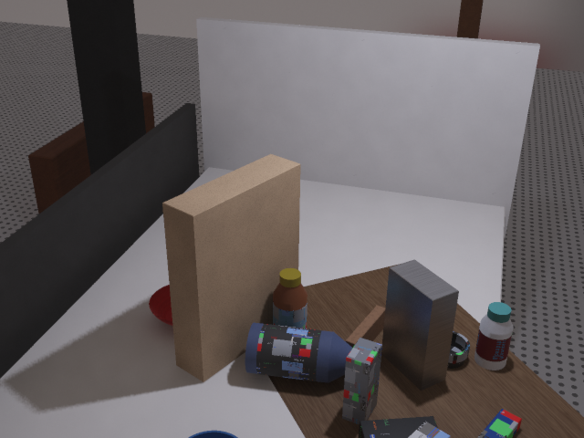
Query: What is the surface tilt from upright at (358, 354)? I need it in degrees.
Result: 90 deg.
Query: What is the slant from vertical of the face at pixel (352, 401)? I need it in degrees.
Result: 0 deg.
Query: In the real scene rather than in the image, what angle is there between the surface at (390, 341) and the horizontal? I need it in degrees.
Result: 90 deg.
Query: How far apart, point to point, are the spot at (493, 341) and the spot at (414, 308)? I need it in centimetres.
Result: 13.5 cm.
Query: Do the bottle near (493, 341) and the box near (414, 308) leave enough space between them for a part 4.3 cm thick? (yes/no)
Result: Yes.
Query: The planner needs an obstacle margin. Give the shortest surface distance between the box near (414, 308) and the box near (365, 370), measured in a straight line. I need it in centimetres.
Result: 6.6 cm.
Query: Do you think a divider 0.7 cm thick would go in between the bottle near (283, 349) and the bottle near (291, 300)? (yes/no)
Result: Yes.
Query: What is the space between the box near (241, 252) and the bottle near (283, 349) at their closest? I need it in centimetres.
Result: 1.1 cm.
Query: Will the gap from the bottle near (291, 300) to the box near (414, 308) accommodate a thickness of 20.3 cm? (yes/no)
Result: No.
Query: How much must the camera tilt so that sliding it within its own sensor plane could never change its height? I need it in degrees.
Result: 62 deg.
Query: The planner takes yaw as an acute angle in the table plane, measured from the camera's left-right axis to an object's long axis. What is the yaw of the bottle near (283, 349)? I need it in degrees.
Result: 10 deg.
